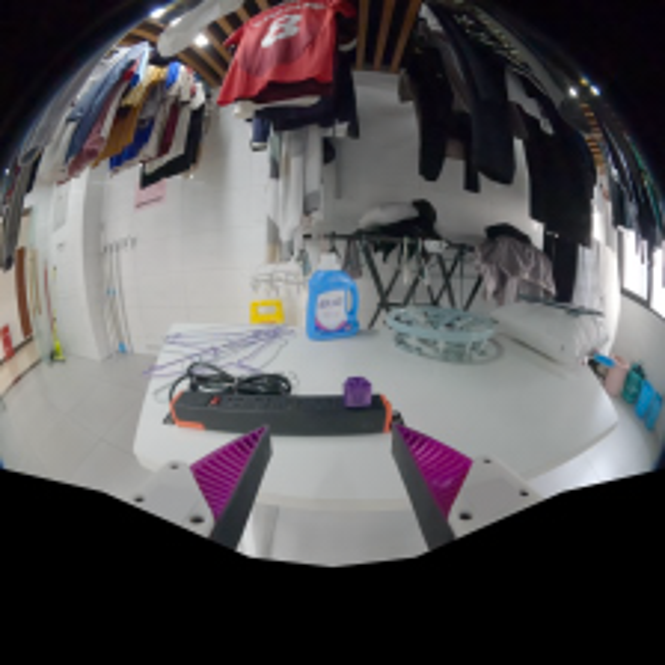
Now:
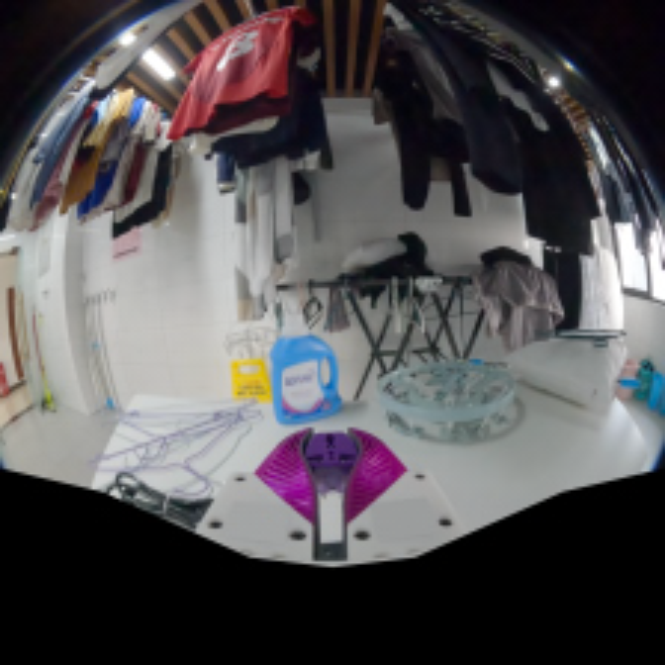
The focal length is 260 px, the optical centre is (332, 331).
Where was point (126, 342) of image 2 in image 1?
[144, 286]
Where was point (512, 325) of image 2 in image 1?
[506, 292]
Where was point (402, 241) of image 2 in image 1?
[415, 207]
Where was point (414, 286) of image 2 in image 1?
[422, 246]
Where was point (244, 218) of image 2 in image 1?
[278, 174]
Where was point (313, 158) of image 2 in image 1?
[342, 128]
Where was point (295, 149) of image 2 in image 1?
[327, 119]
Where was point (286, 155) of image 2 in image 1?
[318, 124]
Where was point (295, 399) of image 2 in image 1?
[325, 319]
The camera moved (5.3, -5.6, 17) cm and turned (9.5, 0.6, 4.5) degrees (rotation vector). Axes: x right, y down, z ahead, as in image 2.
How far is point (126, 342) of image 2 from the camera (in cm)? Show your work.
Same point in image 1: (144, 286)
Lens distortion: too large to triangulate
Depth by eye ≈ 170.9 cm
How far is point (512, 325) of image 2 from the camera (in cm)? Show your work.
Same point in image 1: (506, 292)
Lens distortion: too large to triangulate
Depth by eye ≈ 102.1 cm
